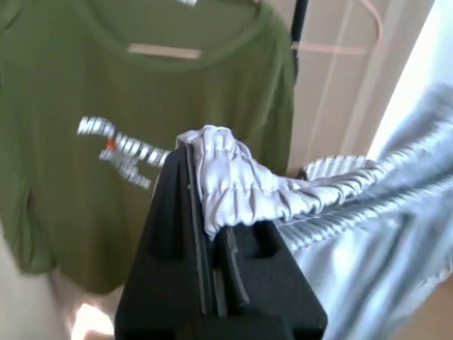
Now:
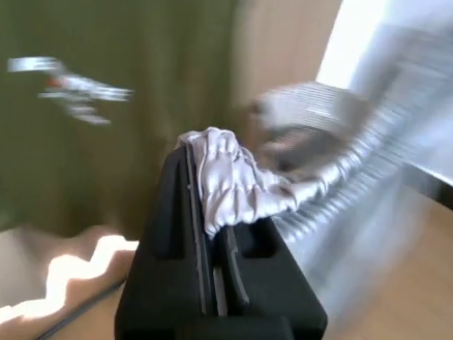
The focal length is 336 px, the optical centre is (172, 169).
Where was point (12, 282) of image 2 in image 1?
[33, 327]
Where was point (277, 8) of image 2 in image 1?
[322, 84]
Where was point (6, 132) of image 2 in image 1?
[57, 184]
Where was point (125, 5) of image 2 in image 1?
[186, 84]
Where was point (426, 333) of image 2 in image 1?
out of view
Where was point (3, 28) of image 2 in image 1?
[72, 94]
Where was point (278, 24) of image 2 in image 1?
[322, 98]
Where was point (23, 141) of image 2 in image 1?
[70, 193]
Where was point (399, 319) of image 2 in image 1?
out of view
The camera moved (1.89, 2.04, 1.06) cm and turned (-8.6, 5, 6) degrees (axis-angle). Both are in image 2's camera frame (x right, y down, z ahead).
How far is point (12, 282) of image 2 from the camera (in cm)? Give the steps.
Same point in image 1: (33, 327)
Lens distortion: small
Without the rotation = (33, 327) rotated by (8.6, -5, -6) degrees = (22, 288)
Parallax in x = 22 - 12 = 10 px
Pixels from centre = 22 - 172 = -150 px
Depth = (focal length * move right - pixels from centre * move ahead) / parallax = (336 * 1.89 - (-150) * 1.06) / 10 = (635.04 - (-159)) / 10 = 794.04 / 10 = 79.4 cm
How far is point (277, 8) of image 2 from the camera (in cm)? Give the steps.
Same point in image 1: (322, 84)
Lens distortion: small
Without the rotation = (322, 84) rotated by (8.6, -5, -6) degrees = (283, 17)
Parallax in y = 17 - 8 = 9 px, too small to triangulate
Depth ≈ 88.5 cm
